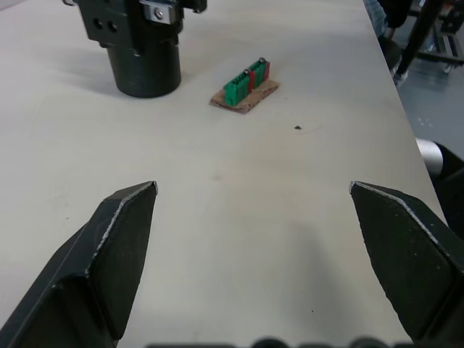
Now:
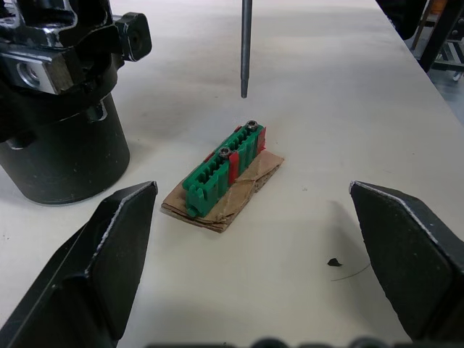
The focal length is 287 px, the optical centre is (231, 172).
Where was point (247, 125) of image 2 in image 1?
[259, 60]
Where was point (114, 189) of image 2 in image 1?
[177, 94]
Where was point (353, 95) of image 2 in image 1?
[331, 53]
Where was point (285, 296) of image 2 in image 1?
[278, 139]
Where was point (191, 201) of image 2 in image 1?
[229, 95]
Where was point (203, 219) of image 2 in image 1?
[234, 107]
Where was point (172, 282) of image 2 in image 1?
[218, 132]
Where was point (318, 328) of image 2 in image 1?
[295, 150]
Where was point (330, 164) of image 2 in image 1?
[310, 88]
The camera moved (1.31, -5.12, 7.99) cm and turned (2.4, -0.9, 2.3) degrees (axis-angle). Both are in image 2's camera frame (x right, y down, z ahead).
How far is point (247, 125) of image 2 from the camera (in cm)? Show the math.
Match in image 1: (259, 60)
Lens distortion: small
Without the rotation = (259, 60) rotated by (-2.4, 0.9, -2.3) degrees = (259, 72)
Parallax in y = 72 - 125 = -53 px
Pixels from centre = 72 - 172 = -100 px
Depth = (focal length * move down - pixels from centre * move ahead) / parallax = (287 * (-5.12) - (-100) * 7.99) / (-53) = (-1469.44 - (-799)) / (-53) = -670.44 / (-53) = 12.6 cm
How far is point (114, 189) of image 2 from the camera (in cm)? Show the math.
Match in image 1: (177, 94)
Lens distortion: small
Without the rotation = (177, 94) rotated by (-2.4, 0.9, -2.3) degrees = (179, 109)
Parallax in y = 109 - 189 = -80 px
Pixels from centre = 109 - 172 = -63 px
Depth = (focal length * move down - pixels from centre * move ahead) / parallax = (287 * (-5.12) - (-63) * 7.99) / (-80) = (-1469.44 - (-503.37)) / (-80) = -966.07 / (-80) = 12.1 cm
